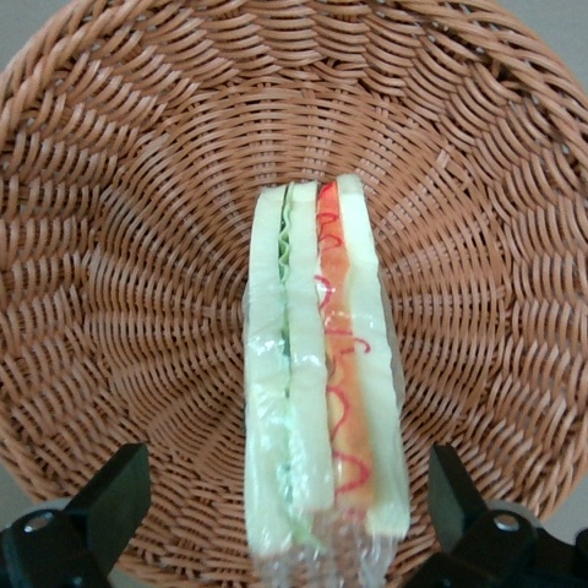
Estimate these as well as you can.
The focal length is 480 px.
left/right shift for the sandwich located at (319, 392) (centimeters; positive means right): +0.9
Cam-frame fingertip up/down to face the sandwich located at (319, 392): up
